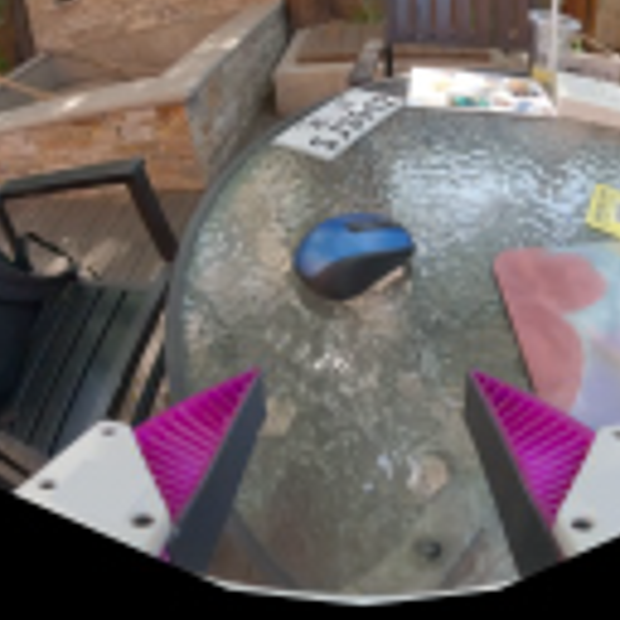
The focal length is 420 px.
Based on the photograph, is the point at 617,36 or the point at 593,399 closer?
the point at 593,399

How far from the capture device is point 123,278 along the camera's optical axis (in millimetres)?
1442

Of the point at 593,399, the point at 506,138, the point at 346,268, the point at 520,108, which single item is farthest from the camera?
the point at 520,108

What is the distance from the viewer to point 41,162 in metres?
1.726

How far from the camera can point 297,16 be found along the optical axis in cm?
253.9

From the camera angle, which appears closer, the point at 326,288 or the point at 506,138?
the point at 326,288

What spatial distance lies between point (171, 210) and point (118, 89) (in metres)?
0.620

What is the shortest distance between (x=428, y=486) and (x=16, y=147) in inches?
91.78

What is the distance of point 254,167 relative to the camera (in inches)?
17.05

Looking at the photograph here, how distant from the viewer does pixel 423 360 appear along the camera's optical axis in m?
0.264

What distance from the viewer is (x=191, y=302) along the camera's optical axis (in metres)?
0.320

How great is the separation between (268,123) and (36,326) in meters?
1.751

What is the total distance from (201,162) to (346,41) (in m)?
1.265

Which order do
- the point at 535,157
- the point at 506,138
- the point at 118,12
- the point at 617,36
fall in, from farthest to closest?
the point at 118,12, the point at 617,36, the point at 506,138, the point at 535,157

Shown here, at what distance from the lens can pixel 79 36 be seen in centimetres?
281.3

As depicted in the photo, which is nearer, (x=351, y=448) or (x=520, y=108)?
(x=351, y=448)

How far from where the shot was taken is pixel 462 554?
0.597ft

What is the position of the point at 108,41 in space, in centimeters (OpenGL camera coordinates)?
(-187.4, 219.3, -284.7)

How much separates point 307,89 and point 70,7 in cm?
273.0

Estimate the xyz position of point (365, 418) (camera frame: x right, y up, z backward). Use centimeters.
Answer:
(3.1, -6.5, -24.4)

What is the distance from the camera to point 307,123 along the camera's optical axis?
1.579 ft

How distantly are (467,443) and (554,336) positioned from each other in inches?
3.87

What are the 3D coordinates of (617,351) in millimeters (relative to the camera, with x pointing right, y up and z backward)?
(205, -40, -234)
